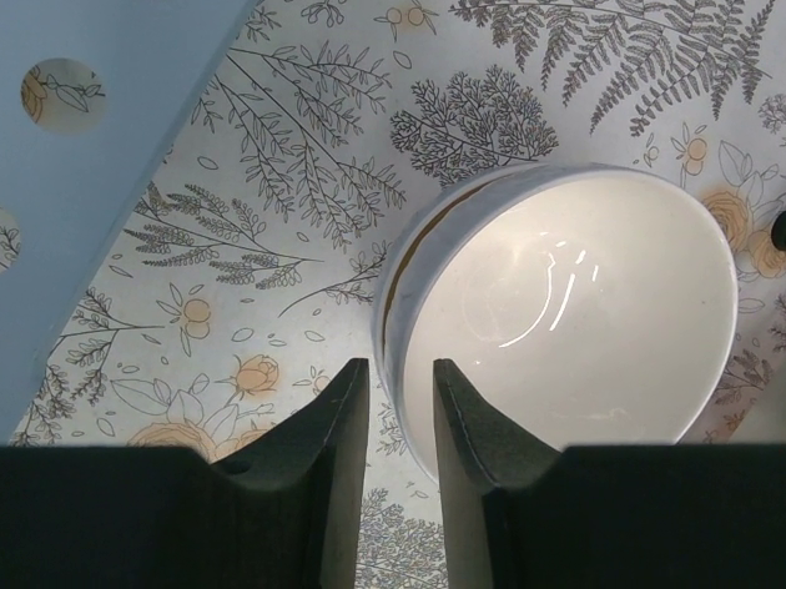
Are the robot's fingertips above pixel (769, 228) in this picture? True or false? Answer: False.
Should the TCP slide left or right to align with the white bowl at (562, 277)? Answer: right
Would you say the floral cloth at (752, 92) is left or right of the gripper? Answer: right
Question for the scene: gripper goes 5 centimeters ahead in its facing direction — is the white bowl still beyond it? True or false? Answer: True.
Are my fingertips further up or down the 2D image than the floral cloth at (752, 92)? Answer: Down.
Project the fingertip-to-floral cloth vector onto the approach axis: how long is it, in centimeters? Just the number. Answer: 16.1
